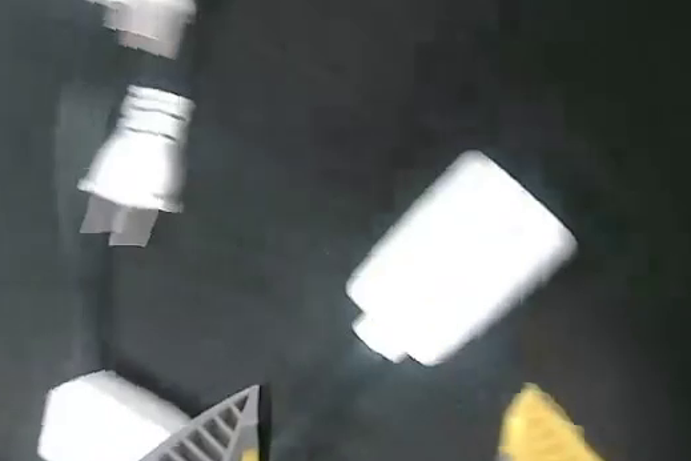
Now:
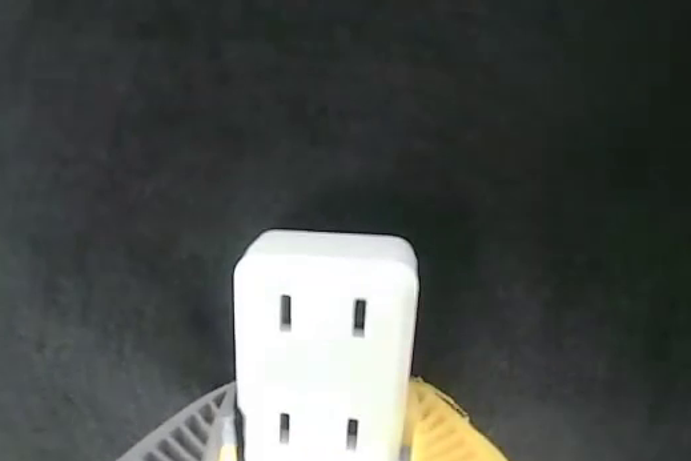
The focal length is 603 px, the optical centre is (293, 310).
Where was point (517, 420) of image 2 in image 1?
[542, 314]
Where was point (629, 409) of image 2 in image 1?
[633, 326]
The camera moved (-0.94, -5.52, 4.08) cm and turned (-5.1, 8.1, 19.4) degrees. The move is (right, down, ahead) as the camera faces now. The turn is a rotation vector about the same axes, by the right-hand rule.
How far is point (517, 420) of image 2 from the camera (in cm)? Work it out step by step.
Same point in image 1: (542, 314)
Lens distortion: small
Without the rotation = (542, 314) rotated by (5.1, -8.1, -19.4) degrees = (429, 196)
Parallax in y = 196 - 420 = -224 px
Pixels from centre = 196 - 310 = -114 px
Depth = (focal length × move down - pixels from centre × move ahead) / parallax = (603 × (-5.52) - (-114) × 4.08) / (-224) = (-3328.56 - (-465.12)) / (-224) = -2863.44 / (-224) = 12.8 cm
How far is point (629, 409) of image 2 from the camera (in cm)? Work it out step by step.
Same point in image 1: (633, 326)
Lens distortion: small
Without the rotation = (633, 326) rotated by (5.1, -8.1, -19.4) degrees = (511, 180)
Parallax in y = 180 - 409 = -229 px
Pixels from centre = 180 - 310 = -130 px
Depth = (focal length × move down - pixels from centre × move ahead) / parallax = (603 × (-5.52) - (-130) × 4.08) / (-229) = (-3328.56 - (-530.4)) / (-229) = -2798.16 / (-229) = 12.2 cm
